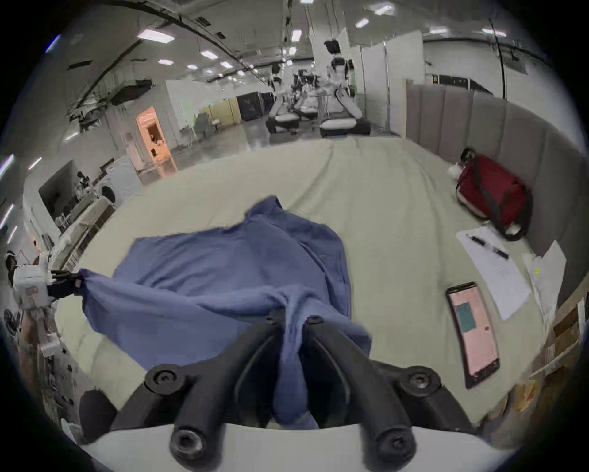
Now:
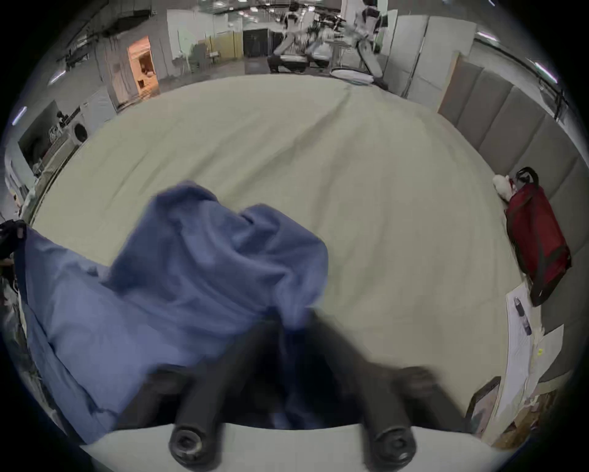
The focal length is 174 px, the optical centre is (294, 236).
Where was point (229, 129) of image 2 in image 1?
[269, 189]
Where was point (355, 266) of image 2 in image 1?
[338, 231]
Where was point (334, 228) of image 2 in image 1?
[328, 221]
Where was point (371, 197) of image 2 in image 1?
[344, 207]
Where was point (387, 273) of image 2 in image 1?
[354, 231]
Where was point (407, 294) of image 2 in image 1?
[365, 237]
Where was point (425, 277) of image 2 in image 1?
[375, 231]
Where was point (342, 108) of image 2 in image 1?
[328, 164]
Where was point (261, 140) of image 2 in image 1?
[289, 193]
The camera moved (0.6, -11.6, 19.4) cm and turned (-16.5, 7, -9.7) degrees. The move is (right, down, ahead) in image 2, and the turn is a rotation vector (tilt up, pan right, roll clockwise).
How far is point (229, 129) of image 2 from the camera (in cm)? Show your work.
Match in image 1: (269, 189)
Lens distortion: too large to triangulate
Depth ≈ 22.3 cm
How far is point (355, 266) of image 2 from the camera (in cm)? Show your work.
Match in image 1: (338, 231)
Lens distortion: small
With the camera's turn undone = (338, 231) rotated by (16.5, -7, 9.7) degrees = (322, 186)
Shift in y = 186 - 266 = -80 px
Pixels from centre = 186 - 236 = -50 px
Depth = (focal length × move down - pixels from centre × move ahead) / shift = (174 × (-11.6) - (-50) × 19.4) / (-80) = (-2018.4 - (-970)) / (-80) = -1048.4 / (-80) = 13.1 cm
